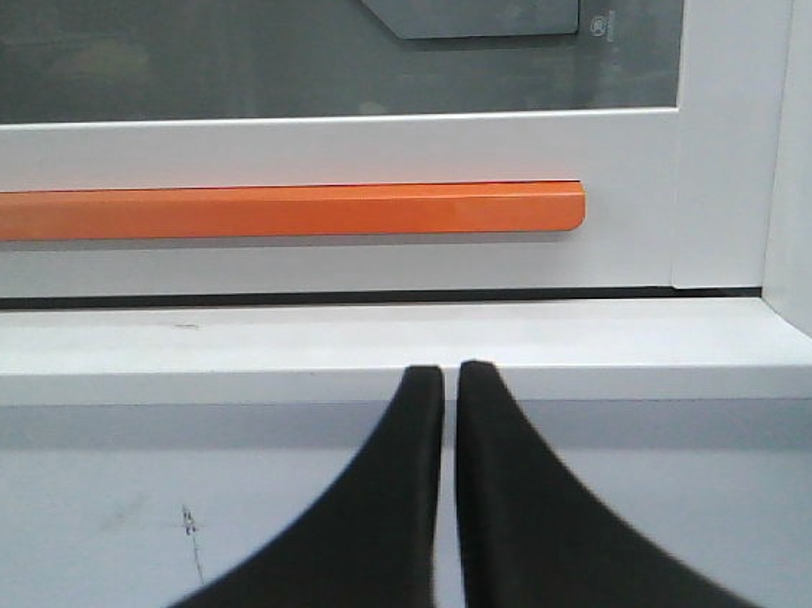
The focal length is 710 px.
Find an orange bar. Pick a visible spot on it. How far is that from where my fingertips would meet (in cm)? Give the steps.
Where the fingertips would meet: pixel (456, 418), depth ≈ 12.0 cm
Orange bar: pixel (473, 207), depth ≈ 38.9 cm
Ahead = object depth − fingertip depth = 38.9 − 12.0 = 26.9 cm
Right of the fingertips ≈ 1.0 cm
Down from the fingertips ≈ -4.9 cm
Distance = √(ahead² + right² + down²) = √(26.9² + 1.0² + (-4.9)²) = 27.4 cm
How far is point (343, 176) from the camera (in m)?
0.404
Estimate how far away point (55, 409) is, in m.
0.390
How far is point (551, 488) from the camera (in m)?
0.080
